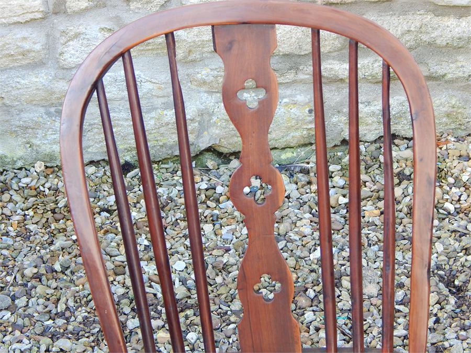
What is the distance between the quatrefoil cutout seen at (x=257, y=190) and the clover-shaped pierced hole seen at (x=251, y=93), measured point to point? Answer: They're about 12 cm apart.
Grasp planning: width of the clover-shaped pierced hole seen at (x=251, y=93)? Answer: Looks like 3 cm.
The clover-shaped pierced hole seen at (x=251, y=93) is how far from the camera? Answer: I'd estimate 99 cm.
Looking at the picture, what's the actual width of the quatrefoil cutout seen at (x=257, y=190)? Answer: It measures about 3 cm.
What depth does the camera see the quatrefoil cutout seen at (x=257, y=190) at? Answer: Estimated at 100 cm.
